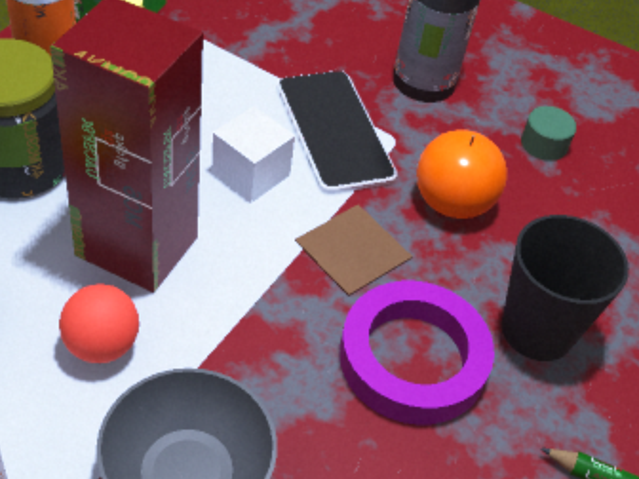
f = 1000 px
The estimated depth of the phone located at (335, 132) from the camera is 905 mm.
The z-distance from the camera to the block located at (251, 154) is 817 mm.
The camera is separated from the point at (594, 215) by 884 mm.
